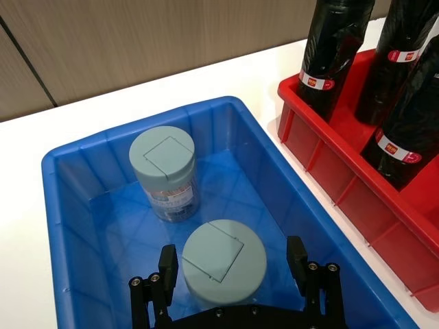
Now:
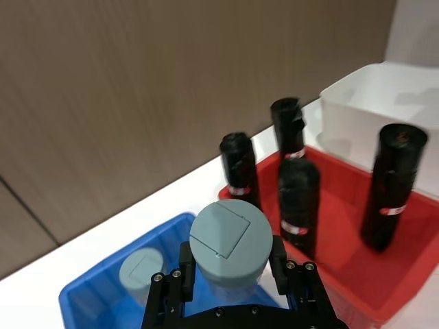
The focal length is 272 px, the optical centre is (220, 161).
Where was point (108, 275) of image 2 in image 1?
[112, 150]
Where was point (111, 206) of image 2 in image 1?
[127, 74]
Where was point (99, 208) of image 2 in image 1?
[111, 72]
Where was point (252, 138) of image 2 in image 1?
hidden
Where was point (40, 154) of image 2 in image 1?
out of view
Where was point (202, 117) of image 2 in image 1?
out of view
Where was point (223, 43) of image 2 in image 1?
out of view
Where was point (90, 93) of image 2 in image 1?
out of view
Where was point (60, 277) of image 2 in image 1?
[52, 142]
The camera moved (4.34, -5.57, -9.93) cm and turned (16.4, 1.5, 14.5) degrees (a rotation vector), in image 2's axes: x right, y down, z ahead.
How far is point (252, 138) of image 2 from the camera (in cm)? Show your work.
Same point in image 1: hidden, so can't triangulate
Depth by eye ≈ 62.5 cm
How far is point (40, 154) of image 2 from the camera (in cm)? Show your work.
Same point in image 1: out of view, so can't triangulate
Depth by eye ≈ 37.6 cm
